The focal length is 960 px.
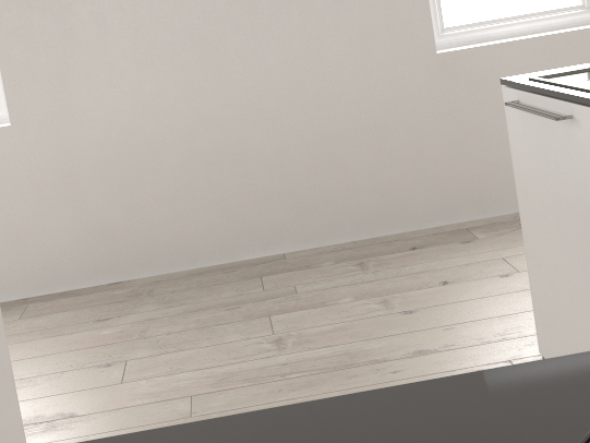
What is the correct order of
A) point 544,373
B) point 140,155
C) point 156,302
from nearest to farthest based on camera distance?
point 544,373
point 156,302
point 140,155

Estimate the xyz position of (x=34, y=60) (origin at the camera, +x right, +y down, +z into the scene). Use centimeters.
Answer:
(-122, -75, 441)

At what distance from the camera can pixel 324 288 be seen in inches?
159

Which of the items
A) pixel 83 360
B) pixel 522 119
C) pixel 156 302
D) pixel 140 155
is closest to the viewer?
pixel 522 119

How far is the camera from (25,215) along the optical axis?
4.56m

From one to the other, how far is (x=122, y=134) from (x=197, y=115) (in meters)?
0.37

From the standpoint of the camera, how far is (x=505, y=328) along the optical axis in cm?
332

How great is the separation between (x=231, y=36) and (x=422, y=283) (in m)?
1.47

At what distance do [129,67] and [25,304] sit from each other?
47.4 inches

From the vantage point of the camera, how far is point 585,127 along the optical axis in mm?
2110

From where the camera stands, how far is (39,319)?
167 inches

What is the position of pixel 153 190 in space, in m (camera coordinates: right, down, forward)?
(-0.68, -0.15, 4.59)

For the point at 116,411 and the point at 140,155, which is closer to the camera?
the point at 116,411

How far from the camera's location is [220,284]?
4.34 m

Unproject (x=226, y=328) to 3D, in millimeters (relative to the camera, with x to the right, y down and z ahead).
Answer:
(-263, 404, 3744)

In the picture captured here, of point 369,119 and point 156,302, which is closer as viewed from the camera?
point 156,302

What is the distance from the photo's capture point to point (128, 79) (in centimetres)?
447

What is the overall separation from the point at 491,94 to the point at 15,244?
2.39m

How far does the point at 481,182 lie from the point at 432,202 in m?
0.26

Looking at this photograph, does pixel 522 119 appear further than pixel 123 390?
No

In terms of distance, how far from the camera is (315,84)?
456cm

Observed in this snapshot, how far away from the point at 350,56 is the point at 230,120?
2.12 ft

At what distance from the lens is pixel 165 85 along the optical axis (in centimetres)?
449
